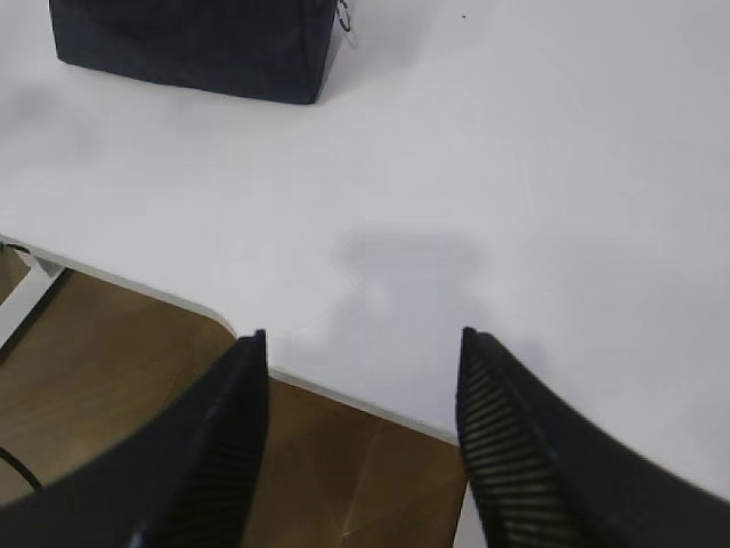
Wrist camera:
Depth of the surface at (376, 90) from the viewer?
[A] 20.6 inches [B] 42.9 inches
[A]
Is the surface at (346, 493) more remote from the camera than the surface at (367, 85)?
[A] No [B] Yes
[B]
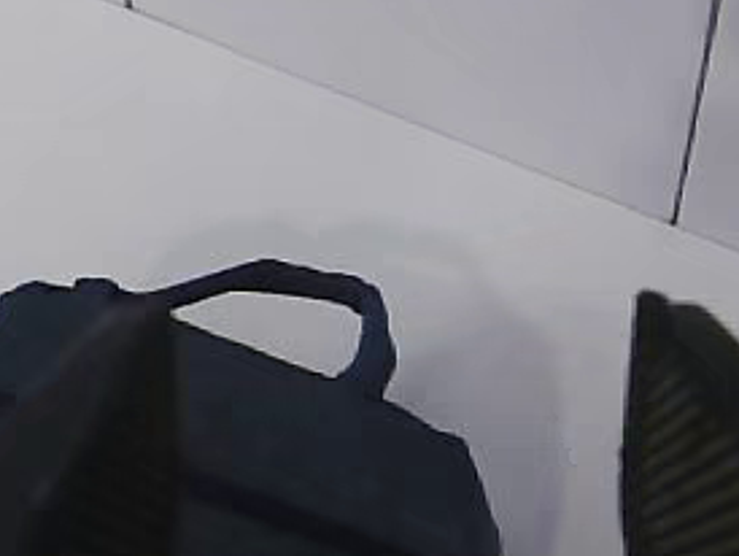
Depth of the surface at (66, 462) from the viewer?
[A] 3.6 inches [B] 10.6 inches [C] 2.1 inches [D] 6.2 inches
[A]
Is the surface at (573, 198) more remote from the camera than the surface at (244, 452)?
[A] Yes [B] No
[A]
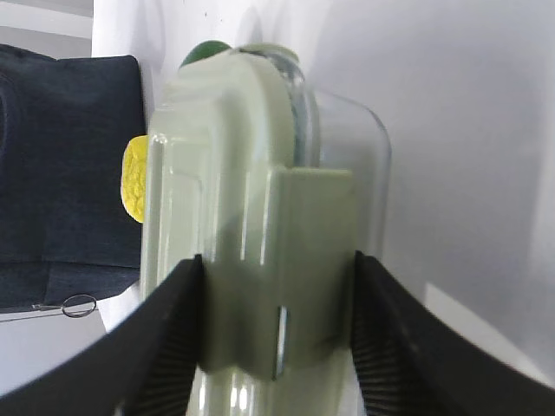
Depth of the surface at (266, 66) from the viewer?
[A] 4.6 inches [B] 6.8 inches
[A]
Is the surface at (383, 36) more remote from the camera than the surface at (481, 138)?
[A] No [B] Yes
[B]
